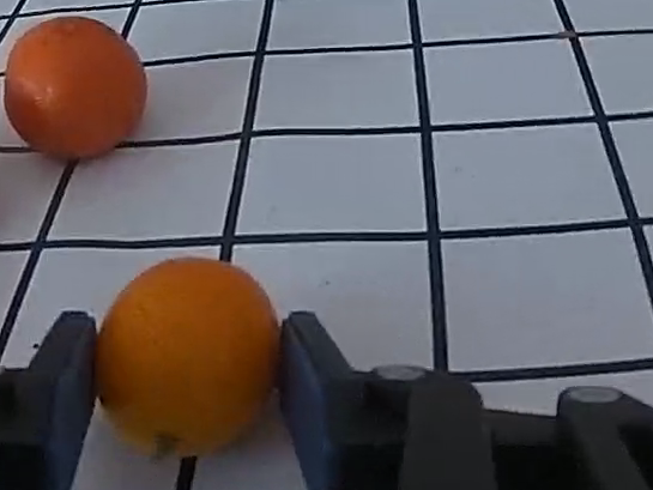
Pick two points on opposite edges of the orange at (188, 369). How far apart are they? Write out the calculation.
Real size ≈ 3.1 cm
Opposite edges: (188, 258), (188, 458)
Size in the image = 458 - 258 = 200 px
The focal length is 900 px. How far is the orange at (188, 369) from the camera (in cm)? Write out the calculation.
Distance = focal length · real size / size in the image = 900 · 3.1 / 200 = 13.9 cm
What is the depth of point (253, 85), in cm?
25.5
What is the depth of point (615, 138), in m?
0.21
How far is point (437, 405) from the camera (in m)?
0.09
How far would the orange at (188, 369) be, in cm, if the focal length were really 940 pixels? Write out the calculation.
Distance = focal length · real size / size in the image = 940 · 3.1 / 200 = 14.6 cm
